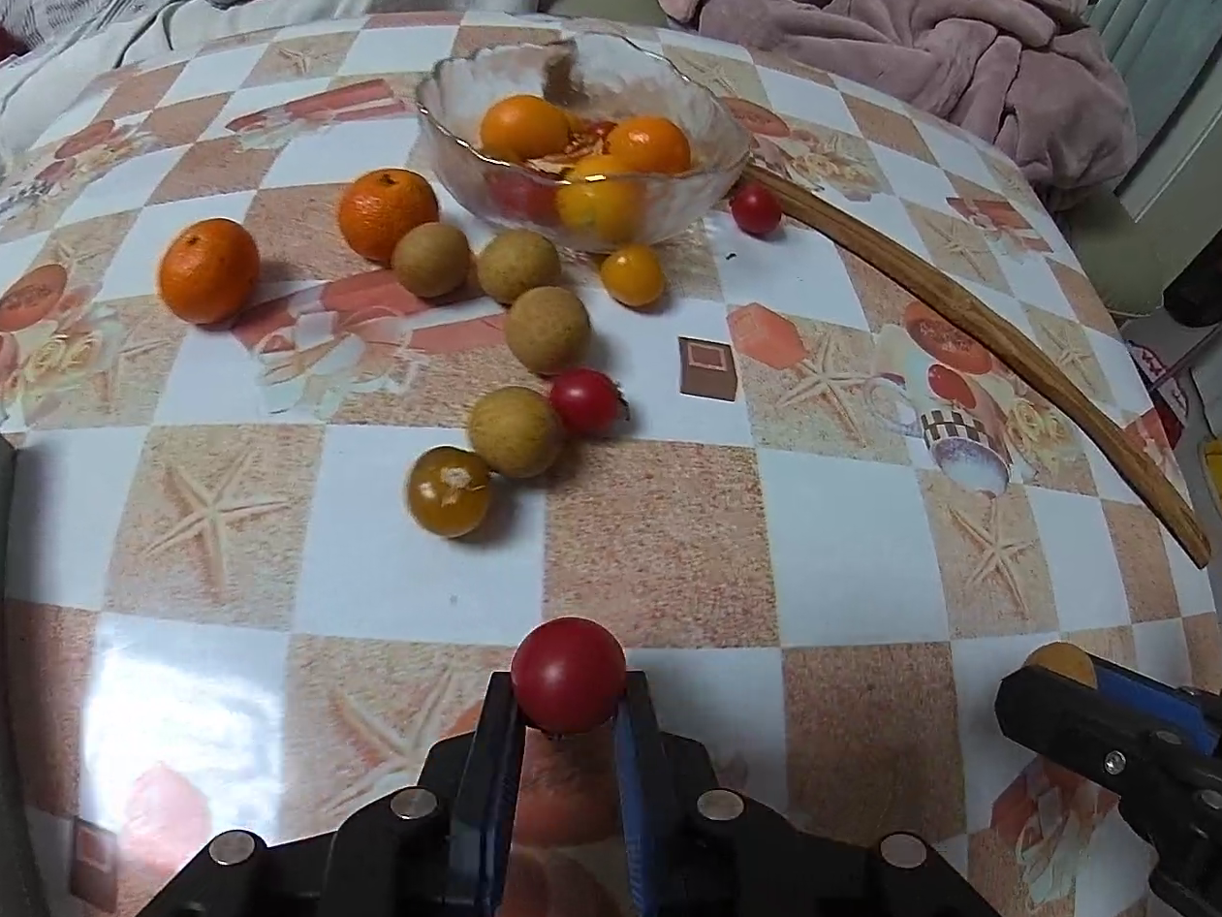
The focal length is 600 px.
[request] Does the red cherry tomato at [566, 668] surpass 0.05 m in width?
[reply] No
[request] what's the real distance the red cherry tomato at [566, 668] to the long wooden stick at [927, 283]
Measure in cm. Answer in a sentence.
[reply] The estimated distance from the long wooden stick at [927, 283] to the red cherry tomato at [566, 668] is 24.5 cm.
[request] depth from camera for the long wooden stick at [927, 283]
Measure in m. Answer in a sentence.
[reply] In camera coordinates, the long wooden stick at [927, 283] has a depth of 0.221 m.
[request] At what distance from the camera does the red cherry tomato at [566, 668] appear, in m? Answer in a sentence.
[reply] The depth of the red cherry tomato at [566, 668] is 0.104 m.
